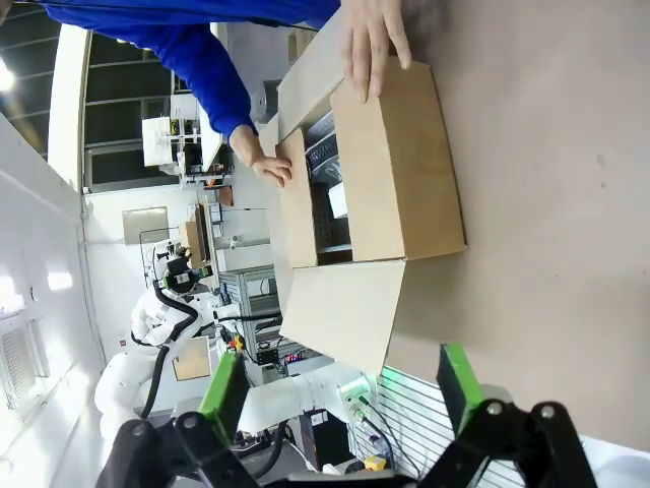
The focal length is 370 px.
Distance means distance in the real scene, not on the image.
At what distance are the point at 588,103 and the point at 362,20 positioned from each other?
0.269 metres

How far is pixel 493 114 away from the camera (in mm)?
380

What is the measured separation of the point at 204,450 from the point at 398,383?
2.183 ft

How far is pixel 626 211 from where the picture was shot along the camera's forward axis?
0.249 m

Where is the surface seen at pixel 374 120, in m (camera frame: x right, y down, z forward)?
(0.067, -0.165, 0.429)

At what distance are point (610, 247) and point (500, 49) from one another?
0.249 metres

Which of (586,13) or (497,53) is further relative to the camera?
(497,53)

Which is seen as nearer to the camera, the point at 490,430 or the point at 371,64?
the point at 490,430

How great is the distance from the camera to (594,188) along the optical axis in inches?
10.91

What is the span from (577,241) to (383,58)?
0.295 metres

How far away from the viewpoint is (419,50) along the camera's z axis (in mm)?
472

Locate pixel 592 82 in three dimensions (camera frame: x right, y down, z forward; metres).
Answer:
(0.256, -0.162, 0.249)

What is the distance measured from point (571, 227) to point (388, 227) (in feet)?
0.679

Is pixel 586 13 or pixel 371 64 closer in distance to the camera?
pixel 586 13

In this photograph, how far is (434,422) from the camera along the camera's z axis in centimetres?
59.2

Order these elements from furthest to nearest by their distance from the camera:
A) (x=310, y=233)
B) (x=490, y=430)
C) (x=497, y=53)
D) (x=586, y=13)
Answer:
(x=310, y=233)
(x=497, y=53)
(x=586, y=13)
(x=490, y=430)

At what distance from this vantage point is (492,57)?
35.8 cm

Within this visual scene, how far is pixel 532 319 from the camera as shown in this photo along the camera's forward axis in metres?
0.374

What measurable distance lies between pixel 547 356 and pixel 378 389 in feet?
1.555

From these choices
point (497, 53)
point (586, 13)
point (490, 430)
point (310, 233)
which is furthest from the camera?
point (310, 233)

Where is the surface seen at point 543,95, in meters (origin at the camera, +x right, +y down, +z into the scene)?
(0.232, -0.166, 0.307)

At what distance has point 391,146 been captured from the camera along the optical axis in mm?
413

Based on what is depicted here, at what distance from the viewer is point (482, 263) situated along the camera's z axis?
17.37 inches
